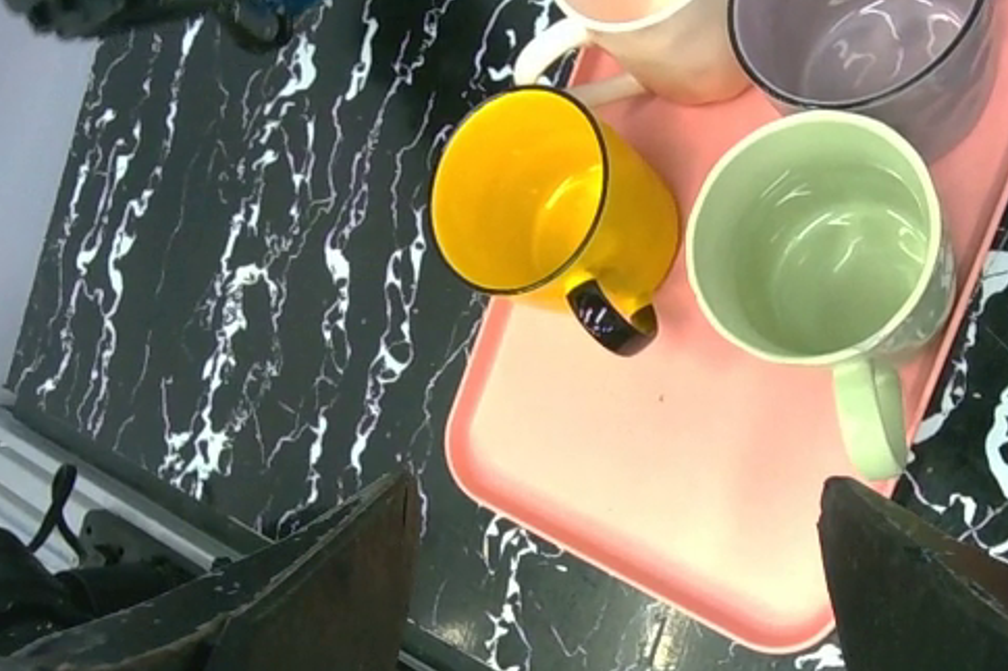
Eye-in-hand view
**As the camera sees it, how much left or right, up or down, and forward or back does the pink tray at pixel (672,464) need to travel to get to the yellow mug at pixel (551,215)?
a: left: 5.9 centimetres / down: 12.3 centimetres / forward: 3.0 centimetres
b: right: 5.9 centimetres / up: 12.3 centimetres / forward: 3.0 centimetres
c: left: 5.9 centimetres / up: 12.3 centimetres / forward: 3.0 centimetres
d: right: 5.9 centimetres / down: 12.3 centimetres / forward: 3.0 centimetres**
c

**relative to the green mug at pixel (815,250), is the pink tray at pixel (672,464) down or up in the photo
a: up
b: down**
b

**From the camera's view, to reach the green mug at pixel (815,250), which way must the yellow mug at pixel (551,215) travel horizontally?
a: left
b: right**
b

**Is the yellow mug at pixel (551,215) thinner than 3.3 centimetres in width?
a: Yes
b: No**
b

